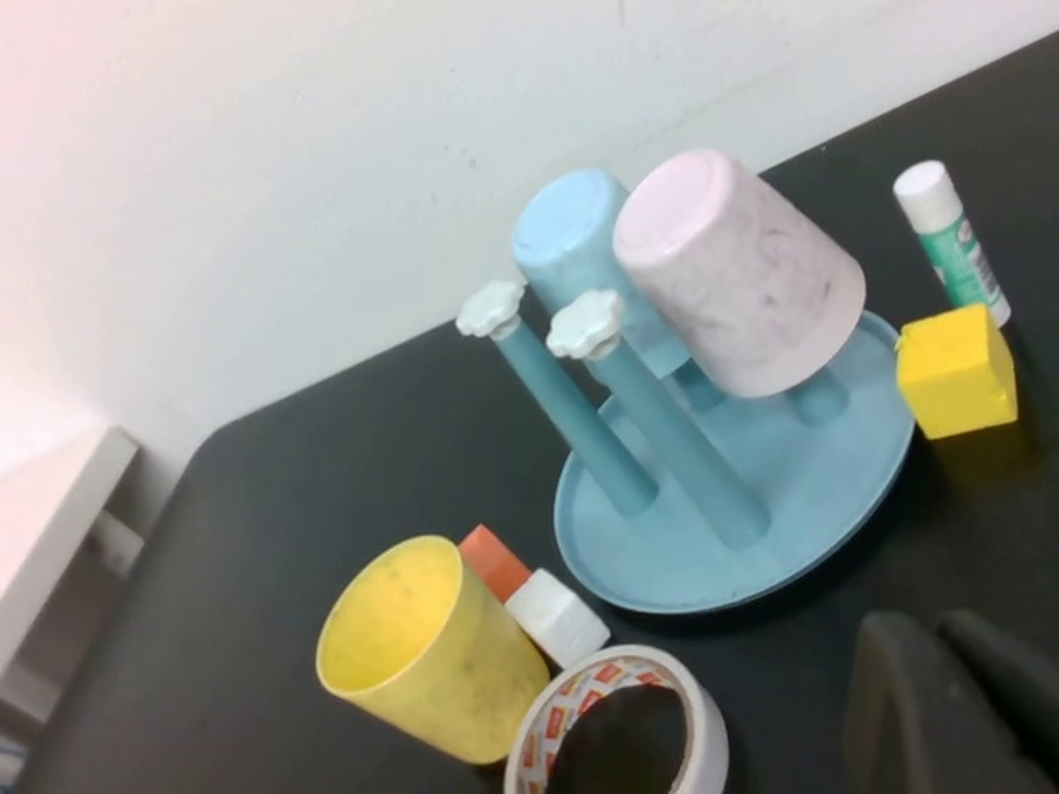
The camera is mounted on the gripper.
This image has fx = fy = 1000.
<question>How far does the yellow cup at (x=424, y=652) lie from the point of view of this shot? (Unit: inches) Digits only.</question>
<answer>14.3</answer>
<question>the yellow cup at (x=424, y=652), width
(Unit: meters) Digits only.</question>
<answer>0.063</answer>
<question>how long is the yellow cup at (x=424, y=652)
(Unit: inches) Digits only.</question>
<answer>3.5</answer>
